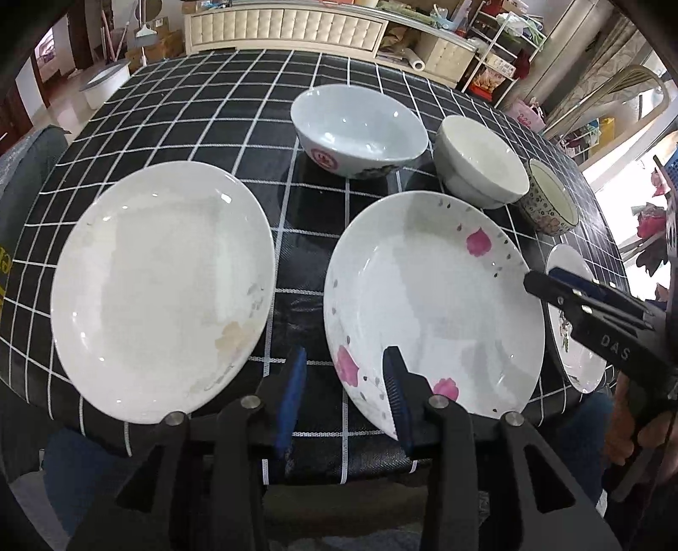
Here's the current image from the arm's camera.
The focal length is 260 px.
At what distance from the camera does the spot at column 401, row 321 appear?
177 mm
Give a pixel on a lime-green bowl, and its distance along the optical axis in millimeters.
Lime-green bowl not found
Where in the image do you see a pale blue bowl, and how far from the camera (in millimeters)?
column 359, row 131, 222 mm
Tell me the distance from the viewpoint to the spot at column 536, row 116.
1157 mm
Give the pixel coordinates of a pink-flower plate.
column 431, row 304
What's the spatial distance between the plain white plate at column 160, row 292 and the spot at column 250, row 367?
80 mm
